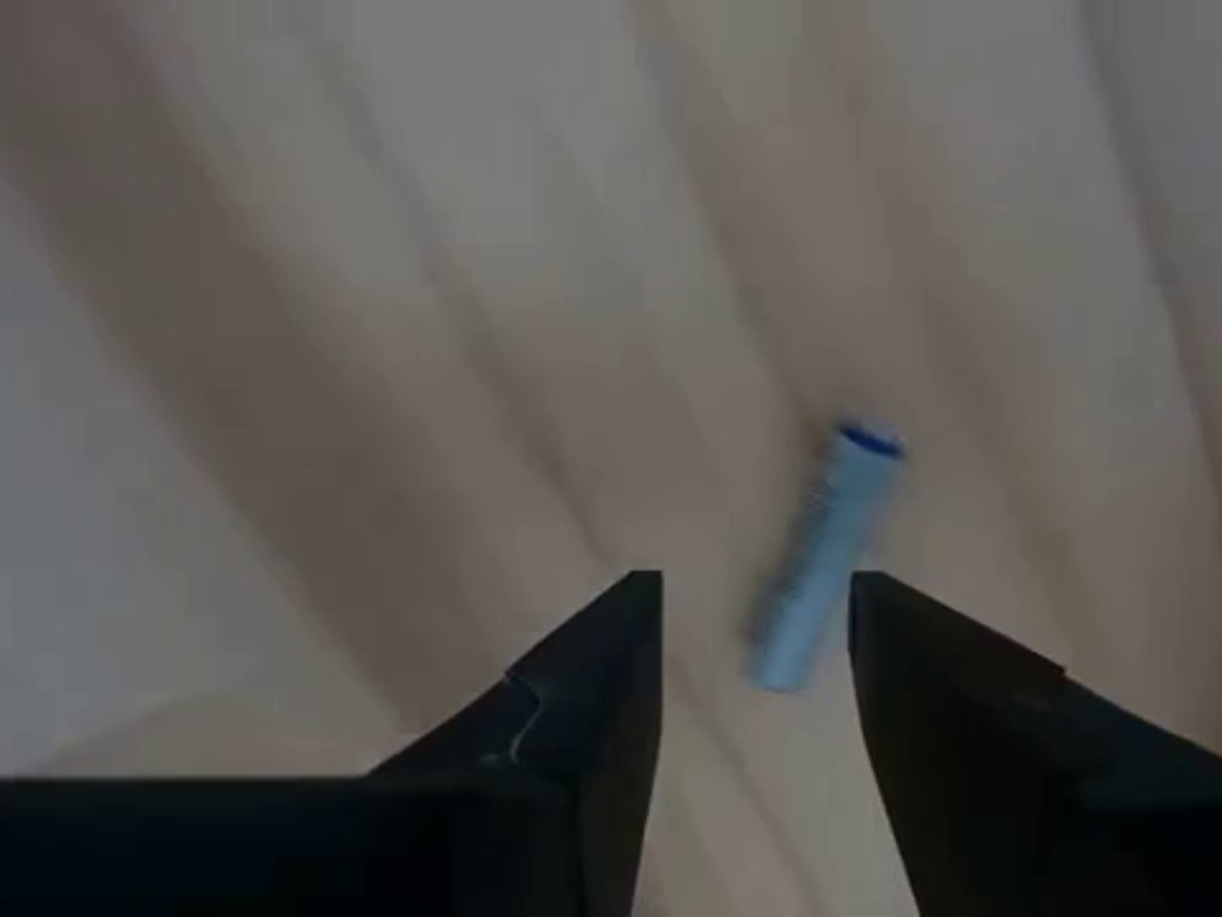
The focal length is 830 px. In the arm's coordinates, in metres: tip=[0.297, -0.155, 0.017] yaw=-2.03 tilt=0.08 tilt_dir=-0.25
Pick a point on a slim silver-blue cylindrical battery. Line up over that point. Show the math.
Slim silver-blue cylindrical battery: pixel (798, 620)
Where the gripper would land: (739, 534)
Gap right in the image ≈ 0.011 m
Gap up in the image ≈ -0.015 m
Image right, in the arm's axes = (cos(yaw), sin(yaw)) = (cos(-2.03), sin(-2.03)) = (-0.443, -0.896)
Image up, in the arm's axes = (-sin(yaw), cos(yaw)) = (0.896, -0.443)
Move = gap right × image right + gap up × image up = 0.011 × (-0.443, -0.896) + (-0.015) × (0.896, -0.443) = (-0.018, -0.003) m
Goal = tip + move = (0.297, -0.155) + (-0.018, -0.003) = (0.279, -0.158) m
Distance to move = √((-0.018)² + (-0.003)²) = 0.018 m
Lined up to begin with (within 0.02 m)? 0.018 < 0.02, so yes
